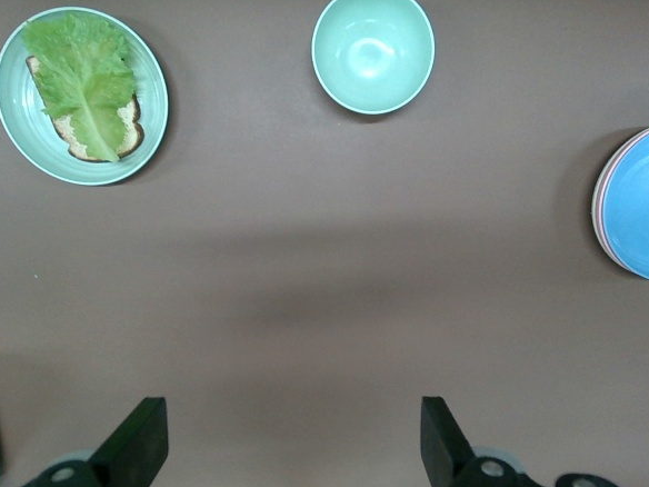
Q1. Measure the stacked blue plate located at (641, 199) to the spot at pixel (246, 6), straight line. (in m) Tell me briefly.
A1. Roughly 0.551 m.

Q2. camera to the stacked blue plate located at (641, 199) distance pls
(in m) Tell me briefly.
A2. Somewhere near 0.551 m.

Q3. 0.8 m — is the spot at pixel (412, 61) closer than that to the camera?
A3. yes

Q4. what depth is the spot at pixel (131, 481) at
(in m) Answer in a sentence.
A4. I'd estimate 0.122 m.

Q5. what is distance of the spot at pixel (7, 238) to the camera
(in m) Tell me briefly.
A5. Roughly 0.558 m from the viewpoint.

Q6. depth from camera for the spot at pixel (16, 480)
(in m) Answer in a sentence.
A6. I'd estimate 0.632 m.

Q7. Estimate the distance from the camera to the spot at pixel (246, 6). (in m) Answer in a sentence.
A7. I'd say 0.507 m.

